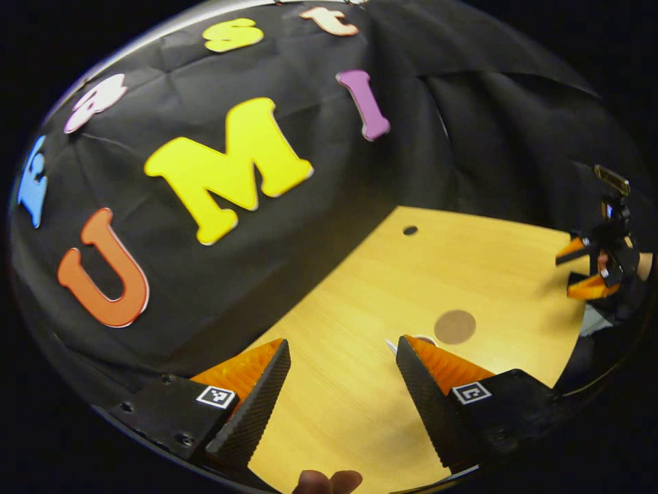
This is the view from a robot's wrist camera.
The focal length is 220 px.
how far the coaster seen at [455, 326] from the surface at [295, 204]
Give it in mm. about 465 millimetres
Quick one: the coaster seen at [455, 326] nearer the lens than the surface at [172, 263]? yes
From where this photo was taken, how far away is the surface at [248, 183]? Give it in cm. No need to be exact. about 45 centimetres
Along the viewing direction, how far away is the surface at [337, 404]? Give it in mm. about 310 millimetres
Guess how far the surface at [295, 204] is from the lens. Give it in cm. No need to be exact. about 52 centimetres
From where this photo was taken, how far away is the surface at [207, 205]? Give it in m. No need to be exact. about 0.41 metres
